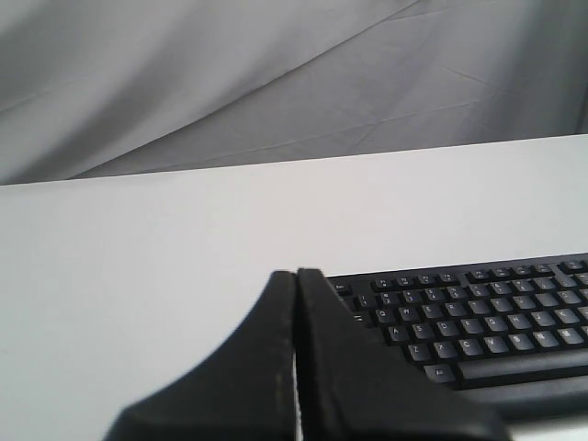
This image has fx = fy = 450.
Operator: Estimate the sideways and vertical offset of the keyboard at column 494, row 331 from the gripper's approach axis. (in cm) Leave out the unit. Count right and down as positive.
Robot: [+14.8, +13.8]
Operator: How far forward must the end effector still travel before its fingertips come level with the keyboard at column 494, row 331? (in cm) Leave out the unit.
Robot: 18.2
